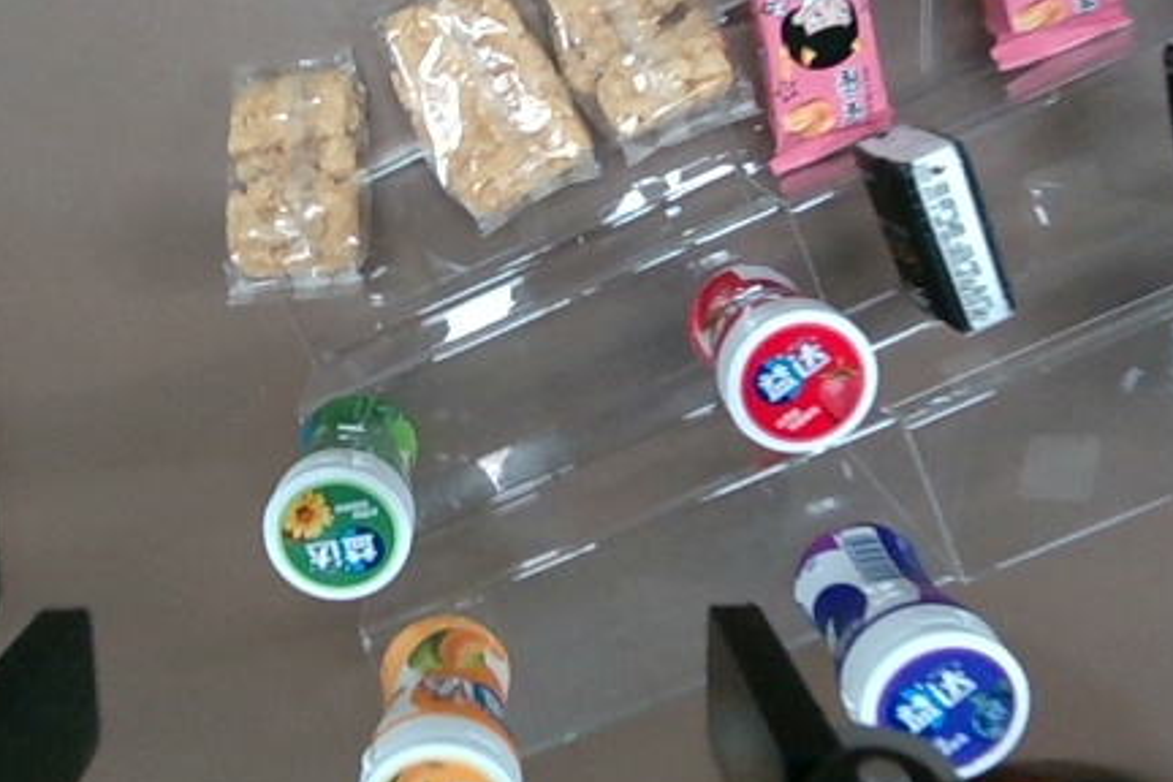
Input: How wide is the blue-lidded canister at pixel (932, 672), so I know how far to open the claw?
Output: about 2.1 in
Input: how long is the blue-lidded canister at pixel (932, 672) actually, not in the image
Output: about 3.8 in
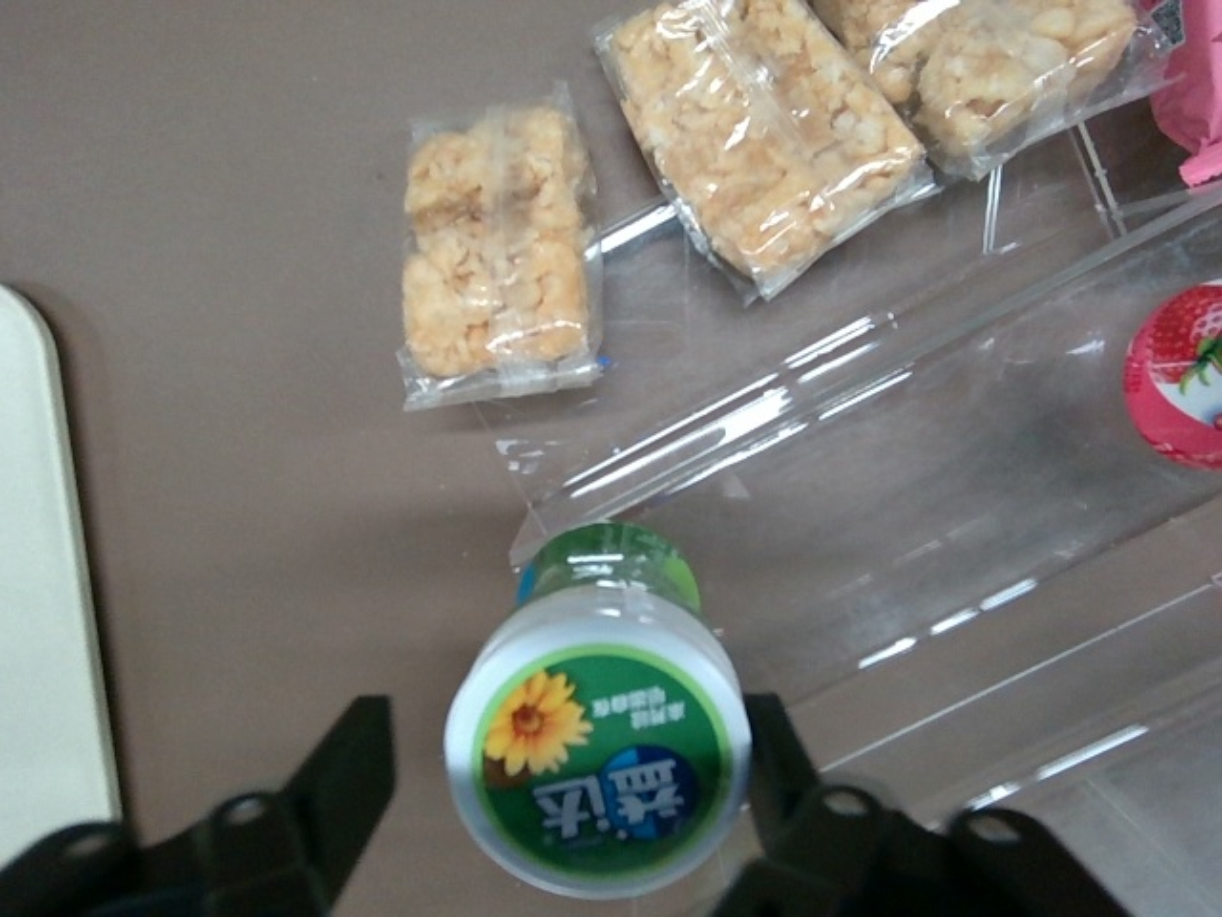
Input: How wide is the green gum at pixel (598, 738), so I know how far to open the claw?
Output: about 2.1 in
